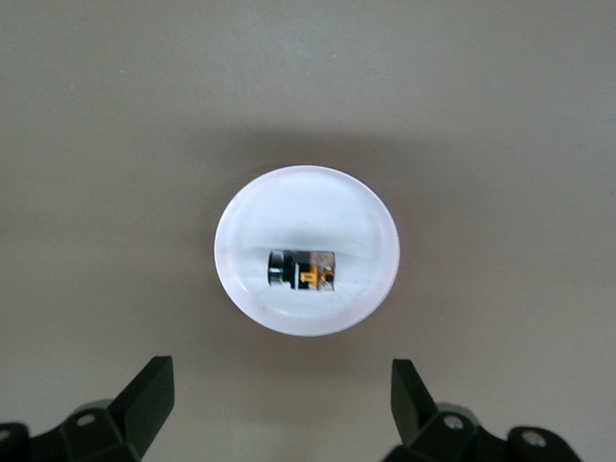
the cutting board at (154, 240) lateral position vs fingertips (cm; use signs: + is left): Not visible
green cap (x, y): Not in frame
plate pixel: (308, 208)
